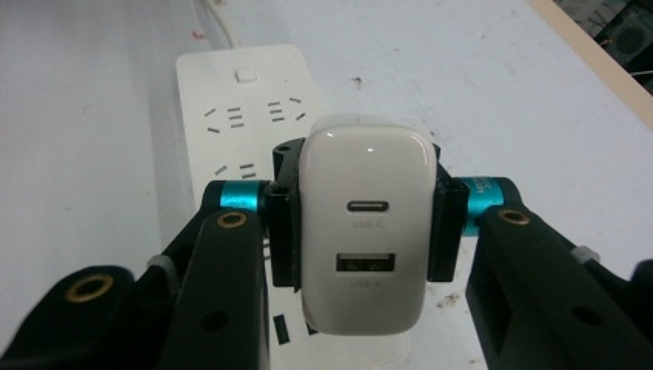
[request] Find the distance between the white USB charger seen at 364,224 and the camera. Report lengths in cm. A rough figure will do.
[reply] 9
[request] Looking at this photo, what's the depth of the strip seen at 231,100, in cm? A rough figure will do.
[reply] 21
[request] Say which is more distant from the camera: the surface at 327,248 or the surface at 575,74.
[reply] surface at 575,74
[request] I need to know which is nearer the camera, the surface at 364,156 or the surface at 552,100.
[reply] surface at 364,156
